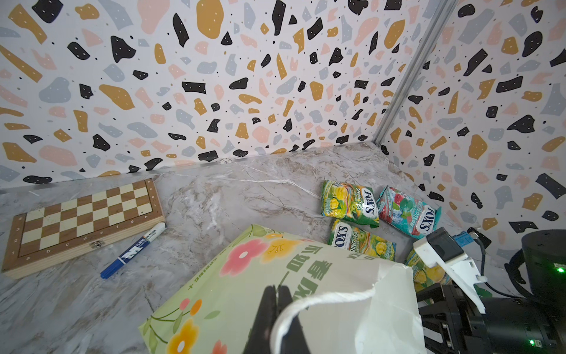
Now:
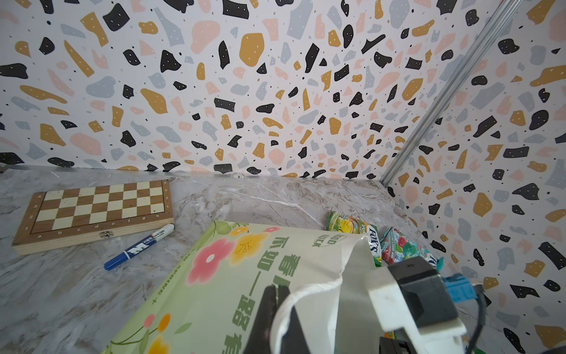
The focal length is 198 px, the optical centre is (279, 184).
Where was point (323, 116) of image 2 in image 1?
[302, 82]
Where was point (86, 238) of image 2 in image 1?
[78, 251]
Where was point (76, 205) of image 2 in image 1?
[60, 220]
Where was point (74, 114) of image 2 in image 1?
[35, 126]
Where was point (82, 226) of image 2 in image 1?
[70, 241]
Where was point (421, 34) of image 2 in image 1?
out of view
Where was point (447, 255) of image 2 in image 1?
[445, 204]
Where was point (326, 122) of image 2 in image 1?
[307, 88]
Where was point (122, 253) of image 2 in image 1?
[116, 260]
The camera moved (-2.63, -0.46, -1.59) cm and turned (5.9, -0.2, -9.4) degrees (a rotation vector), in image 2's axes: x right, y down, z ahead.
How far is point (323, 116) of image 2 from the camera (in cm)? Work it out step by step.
Match in image 1: (302, 82)
Lens distortion: small, but non-square pixels can throw off triangulation
Depth by eye ≈ 60.5 cm
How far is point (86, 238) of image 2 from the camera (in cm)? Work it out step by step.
Match in image 1: (78, 251)
Lens distortion: small
Corrected for the turn = (78, 251) rotated by (-5.9, 0.2, 9.4) degrees = (63, 239)
Disparity in x = 63 - 86 = -23 px
Pixels from centre = 63 - 279 = -216 px
Depth = (focal length * move right - pixels from centre * move ahead) / disparity = (198 * (-2.63) - (-216) * (-1.59)) / (-23) = (-520.74 - 343.44) / (-23) = -864.18 / (-23) = 37.6 cm
